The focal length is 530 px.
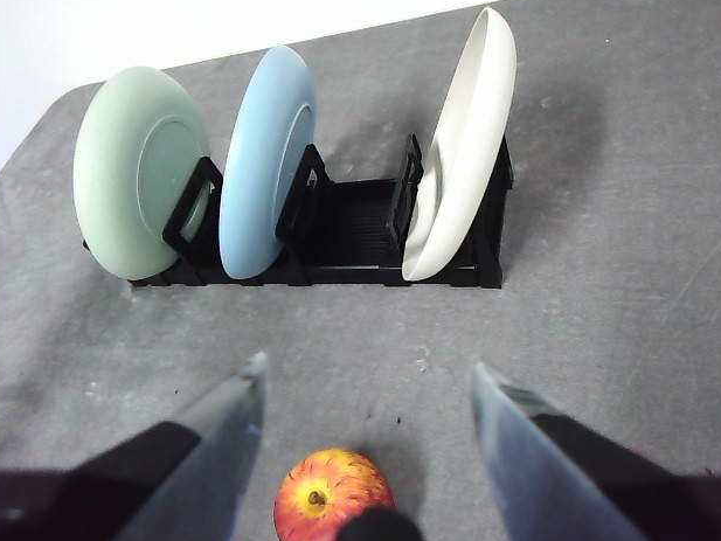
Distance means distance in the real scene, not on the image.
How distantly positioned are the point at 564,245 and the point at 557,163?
0.090m

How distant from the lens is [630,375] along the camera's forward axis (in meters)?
0.347

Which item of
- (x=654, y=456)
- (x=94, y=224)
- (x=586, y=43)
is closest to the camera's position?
(x=654, y=456)

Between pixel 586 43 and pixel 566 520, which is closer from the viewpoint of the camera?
pixel 566 520

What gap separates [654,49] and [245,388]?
21.45 inches

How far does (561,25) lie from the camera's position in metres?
0.565

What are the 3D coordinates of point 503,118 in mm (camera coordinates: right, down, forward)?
(82, -87, 301)

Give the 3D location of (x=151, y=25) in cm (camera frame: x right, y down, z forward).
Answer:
(-31.2, -36.7, 79.7)

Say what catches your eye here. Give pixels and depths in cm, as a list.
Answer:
- apple (328, 500): 31.3 cm
- green plate (133, 167): 43.5 cm

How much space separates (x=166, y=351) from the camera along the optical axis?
0.512 metres

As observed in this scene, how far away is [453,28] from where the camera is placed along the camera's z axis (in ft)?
2.082

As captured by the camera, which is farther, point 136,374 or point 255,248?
point 136,374

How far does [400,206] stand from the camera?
1.399ft

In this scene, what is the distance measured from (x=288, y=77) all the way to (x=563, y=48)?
1.045 feet

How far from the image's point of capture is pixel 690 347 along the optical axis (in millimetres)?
343

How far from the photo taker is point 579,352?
368 mm

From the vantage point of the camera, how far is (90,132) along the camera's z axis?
403 mm

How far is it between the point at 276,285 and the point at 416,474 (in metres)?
0.226
